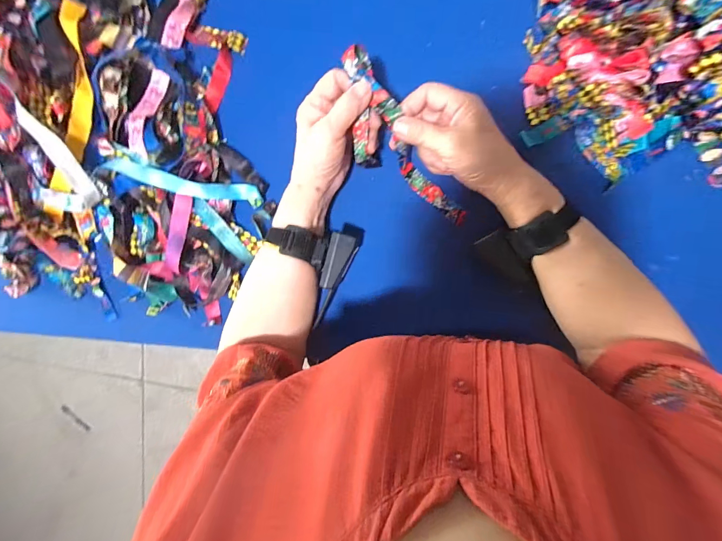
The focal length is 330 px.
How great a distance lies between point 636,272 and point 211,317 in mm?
515

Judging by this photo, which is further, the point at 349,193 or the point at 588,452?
the point at 349,193

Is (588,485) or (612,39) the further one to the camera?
(612,39)

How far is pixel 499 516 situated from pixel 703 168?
43.1 centimetres

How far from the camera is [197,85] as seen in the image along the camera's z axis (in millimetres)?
442

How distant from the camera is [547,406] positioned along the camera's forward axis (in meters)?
0.23

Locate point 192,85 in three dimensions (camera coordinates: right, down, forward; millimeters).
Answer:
(-228, -250, 440)

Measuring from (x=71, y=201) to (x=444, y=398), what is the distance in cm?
50.9

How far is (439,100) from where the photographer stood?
328 millimetres

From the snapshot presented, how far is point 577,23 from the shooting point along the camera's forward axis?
0.33 metres

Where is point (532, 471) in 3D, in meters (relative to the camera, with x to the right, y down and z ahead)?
(0.104, 0.122, 0.197)

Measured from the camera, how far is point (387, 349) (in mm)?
283

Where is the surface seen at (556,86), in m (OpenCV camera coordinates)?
(0.206, -0.194, 0.343)

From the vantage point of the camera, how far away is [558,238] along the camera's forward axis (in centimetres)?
32.7

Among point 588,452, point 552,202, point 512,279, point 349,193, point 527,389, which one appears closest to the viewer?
point 588,452

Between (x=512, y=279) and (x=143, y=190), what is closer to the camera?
(x=512, y=279)

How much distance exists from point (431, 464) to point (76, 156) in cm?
52.8

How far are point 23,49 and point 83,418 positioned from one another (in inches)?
77.29

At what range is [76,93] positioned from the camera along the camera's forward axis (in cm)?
40.8

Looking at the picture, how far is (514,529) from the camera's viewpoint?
168 millimetres

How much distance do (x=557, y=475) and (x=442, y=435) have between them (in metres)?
0.07

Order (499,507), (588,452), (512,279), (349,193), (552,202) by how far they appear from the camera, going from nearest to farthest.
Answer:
(499,507), (588,452), (552,202), (512,279), (349,193)

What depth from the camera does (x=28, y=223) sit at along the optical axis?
0.46 meters
